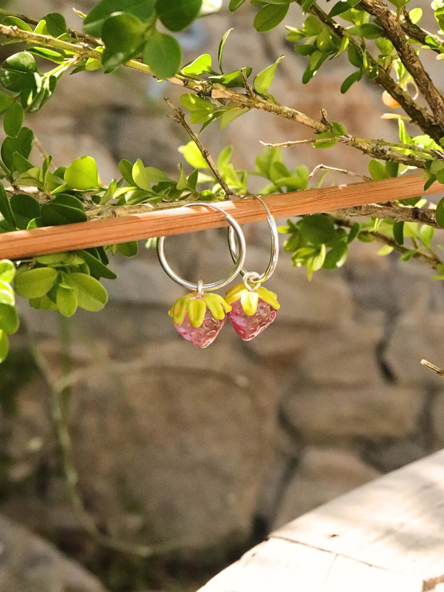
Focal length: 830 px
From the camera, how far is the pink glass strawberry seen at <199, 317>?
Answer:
18.7 centimeters
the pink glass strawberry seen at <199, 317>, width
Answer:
1.3 centimeters
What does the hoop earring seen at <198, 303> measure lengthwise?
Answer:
3.1 centimeters
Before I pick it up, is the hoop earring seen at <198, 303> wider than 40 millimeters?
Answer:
no
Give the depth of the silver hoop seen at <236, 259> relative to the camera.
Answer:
20.1 centimeters
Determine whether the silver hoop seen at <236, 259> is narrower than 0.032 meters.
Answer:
yes
